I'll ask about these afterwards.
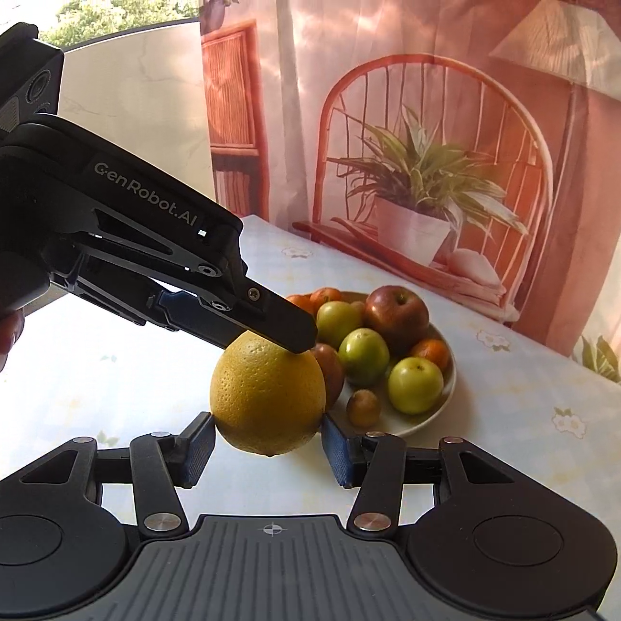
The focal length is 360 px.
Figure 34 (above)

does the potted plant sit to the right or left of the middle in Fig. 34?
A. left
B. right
B.
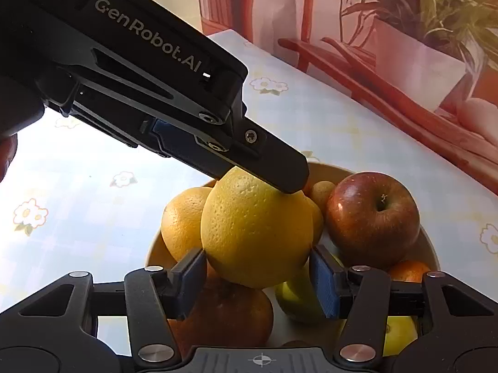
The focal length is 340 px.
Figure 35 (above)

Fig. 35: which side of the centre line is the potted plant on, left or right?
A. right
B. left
A.
